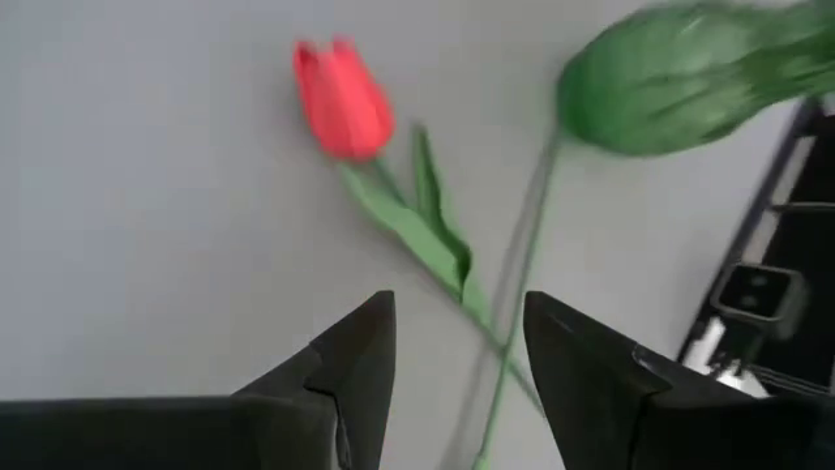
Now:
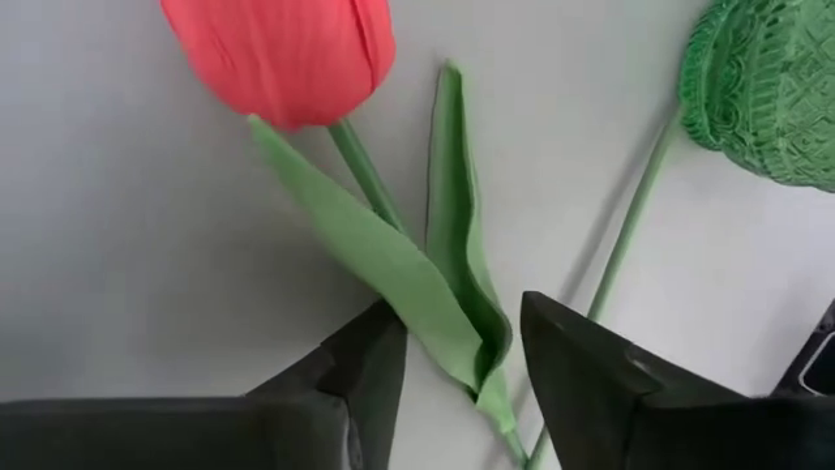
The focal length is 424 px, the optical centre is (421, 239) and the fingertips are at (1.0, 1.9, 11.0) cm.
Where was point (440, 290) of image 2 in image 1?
[430, 236]
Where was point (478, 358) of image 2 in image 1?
[457, 270]
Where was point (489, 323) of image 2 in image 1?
[460, 250]
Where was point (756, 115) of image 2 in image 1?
[607, 114]
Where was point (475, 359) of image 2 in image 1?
[455, 271]
